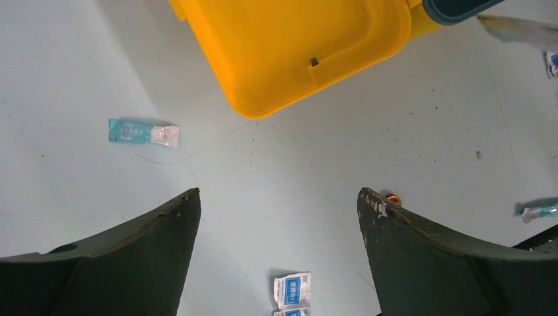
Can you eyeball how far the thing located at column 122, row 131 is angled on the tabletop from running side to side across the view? 7 deg
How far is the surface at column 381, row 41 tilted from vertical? 45 deg
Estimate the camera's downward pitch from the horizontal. 79 deg
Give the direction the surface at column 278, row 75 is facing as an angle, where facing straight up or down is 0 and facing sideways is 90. 16 deg
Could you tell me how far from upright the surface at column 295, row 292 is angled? 86 deg
